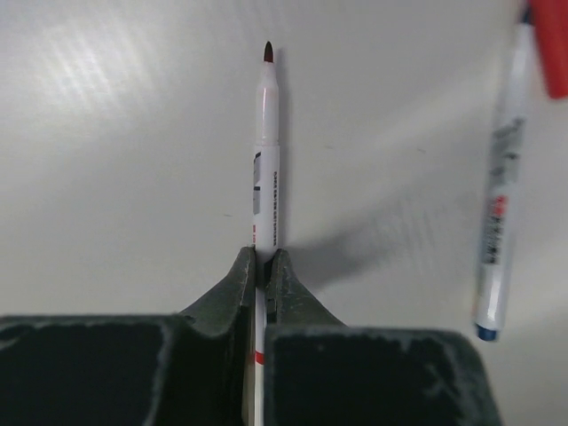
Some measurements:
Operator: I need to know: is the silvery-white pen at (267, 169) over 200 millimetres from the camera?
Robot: No
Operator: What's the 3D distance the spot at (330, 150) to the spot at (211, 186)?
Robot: That's roughly 50 millimetres.
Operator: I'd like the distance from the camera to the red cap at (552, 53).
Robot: About 120 millimetres.
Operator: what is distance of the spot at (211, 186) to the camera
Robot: The depth is 142 millimetres.
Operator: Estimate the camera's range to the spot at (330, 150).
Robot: It's about 137 millimetres away.
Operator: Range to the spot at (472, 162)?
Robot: 138 millimetres.
